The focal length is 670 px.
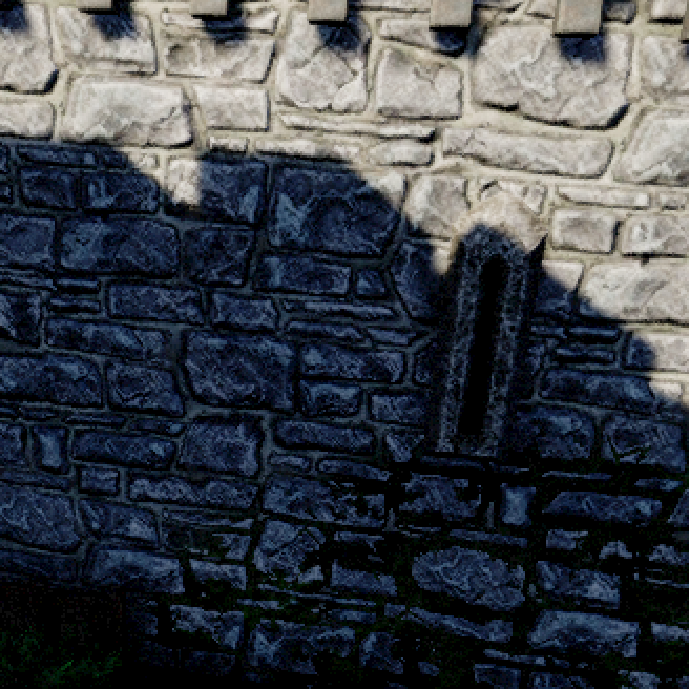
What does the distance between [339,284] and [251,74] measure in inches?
80.3

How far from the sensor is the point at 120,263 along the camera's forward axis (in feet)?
21.3

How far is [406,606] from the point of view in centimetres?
749

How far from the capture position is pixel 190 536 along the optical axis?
24.3 feet

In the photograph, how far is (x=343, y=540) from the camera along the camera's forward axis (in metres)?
7.29

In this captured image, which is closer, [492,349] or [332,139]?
[332,139]

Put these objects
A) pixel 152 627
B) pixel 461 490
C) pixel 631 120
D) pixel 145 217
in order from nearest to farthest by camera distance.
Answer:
1. pixel 631 120
2. pixel 145 217
3. pixel 461 490
4. pixel 152 627

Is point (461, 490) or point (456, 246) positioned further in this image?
point (461, 490)

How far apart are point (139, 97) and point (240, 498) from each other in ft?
13.7

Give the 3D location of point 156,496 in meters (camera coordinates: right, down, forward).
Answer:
(-2.09, 1.68, 7.28)

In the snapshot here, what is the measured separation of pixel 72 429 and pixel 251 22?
4.48 metres

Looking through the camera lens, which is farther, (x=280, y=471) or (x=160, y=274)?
(x=280, y=471)

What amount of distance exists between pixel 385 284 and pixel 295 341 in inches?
41.3

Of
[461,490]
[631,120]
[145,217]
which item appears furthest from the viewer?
[461,490]

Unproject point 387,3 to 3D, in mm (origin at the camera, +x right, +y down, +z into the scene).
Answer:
(342, -2852, 5654)

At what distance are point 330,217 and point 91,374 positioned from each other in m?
3.01

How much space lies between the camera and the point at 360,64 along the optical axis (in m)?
5.81

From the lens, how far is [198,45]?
5.83 m

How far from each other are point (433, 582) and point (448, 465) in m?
1.43

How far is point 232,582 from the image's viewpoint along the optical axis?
7558 mm

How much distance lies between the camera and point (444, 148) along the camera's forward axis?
236 inches

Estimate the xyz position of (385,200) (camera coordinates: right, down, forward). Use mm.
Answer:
(353, -1309, 6153)

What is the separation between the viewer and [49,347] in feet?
22.3
